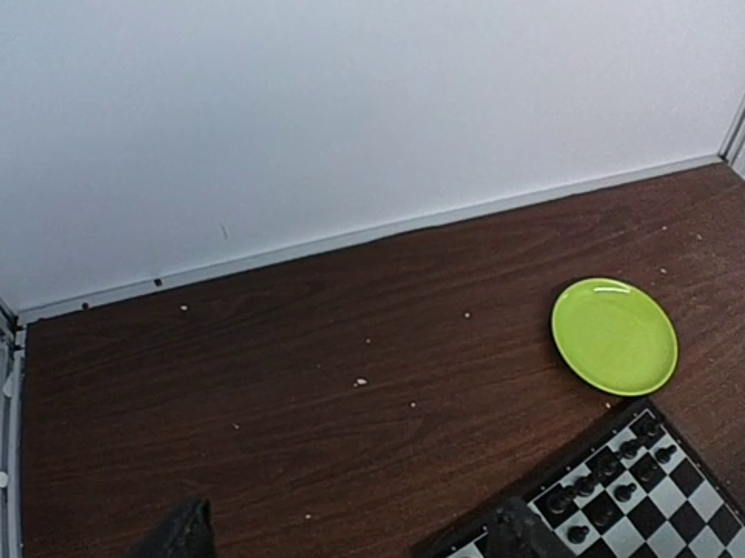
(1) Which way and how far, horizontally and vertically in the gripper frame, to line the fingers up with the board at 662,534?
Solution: It's 27.5 cm right and 27.9 cm down in the gripper's frame.
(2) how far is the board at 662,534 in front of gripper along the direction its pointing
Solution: 16.2 cm forward.
